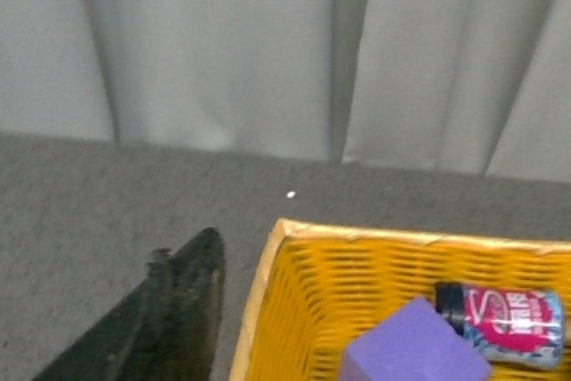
Based on this wrist cam shot, is the yellow basket seen at x=251, y=352 left of where the TCP is now? yes
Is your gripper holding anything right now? No, nothing that can be seen.
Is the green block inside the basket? The block in the basket is purple, not green.
Along the gripper's pointing direction, how far is the fingertip plane from the yellow basket seen at x=251, y=352? Give it in centimetres. 15.4 cm
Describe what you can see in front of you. A yellow woven basket with a pale rim sits on a grey carpet-like surface, with a purple block and a small container with a pink and blue label inside it. A dark gripper part pokes in at the lower left. Pale grey curtains hang across the background.
